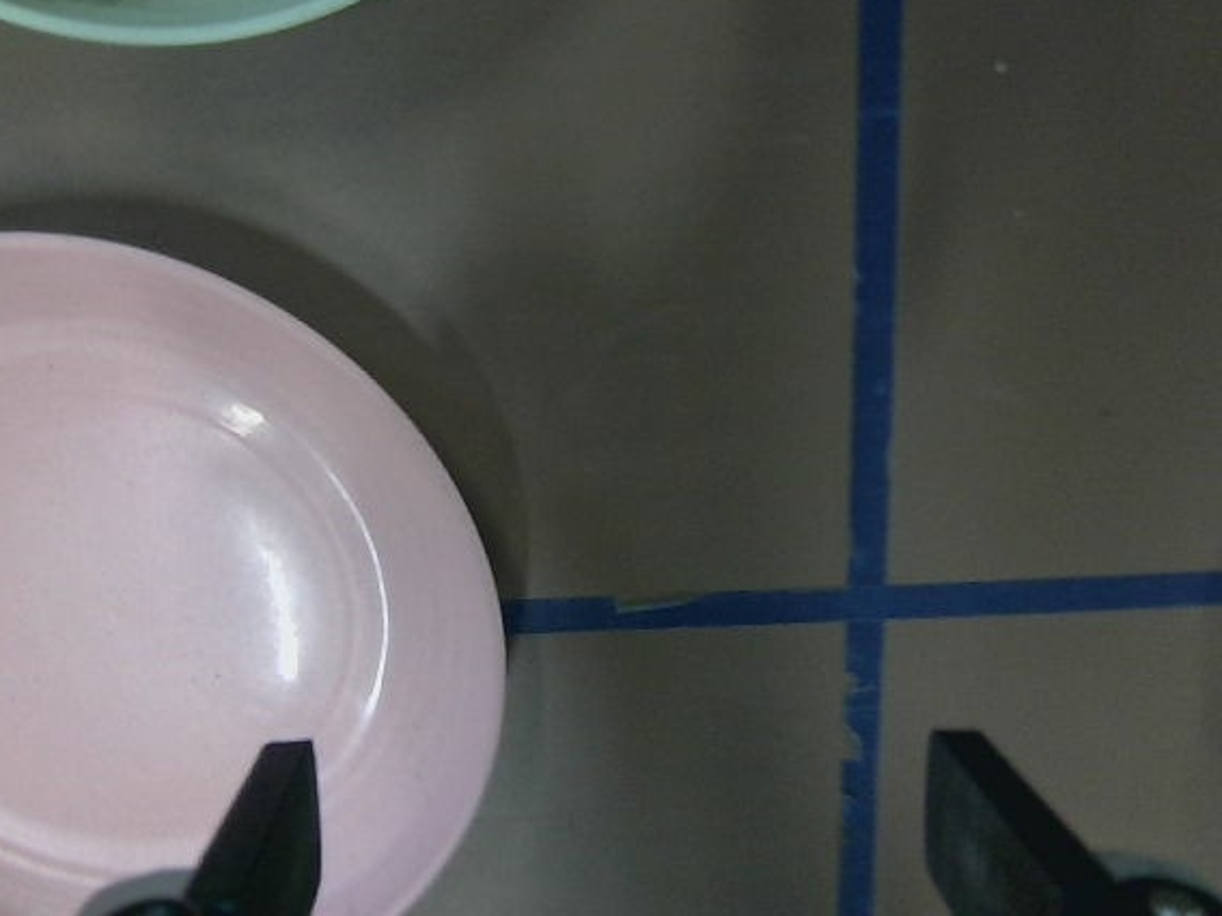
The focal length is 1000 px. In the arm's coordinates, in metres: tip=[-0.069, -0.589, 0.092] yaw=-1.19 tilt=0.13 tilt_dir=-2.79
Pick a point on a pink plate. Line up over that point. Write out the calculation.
Pink plate: at (151, 539)
Spot straight below the gripper: (590, 541)
Offset right in the picture ~ -0.109 m
Offset up in the picture ~ 0.004 m
Picture right, in the arm's axes = (cos(yaw), sin(yaw)) = (cos(-1.19), sin(-1.19)) = (0.372, -0.928)
Picture up, in the arm's axes = (-sin(yaw), cos(yaw)) = (0.928, 0.372)
Move = offset right * picture right + offset up * picture up = -0.109 * (0.372, -0.928) + 0.004 * (0.928, 0.372) = (-0.037, 0.103) m
New position = tip + move = (-0.069, -0.589) + (-0.037, 0.103) = (-0.106, -0.486) m
Distance to move = sqrt((-0.037)**2 + 0.103**2) = 0.109 m
Lined up already (within 0.02 m)? 0.109 >= 0.02, so no
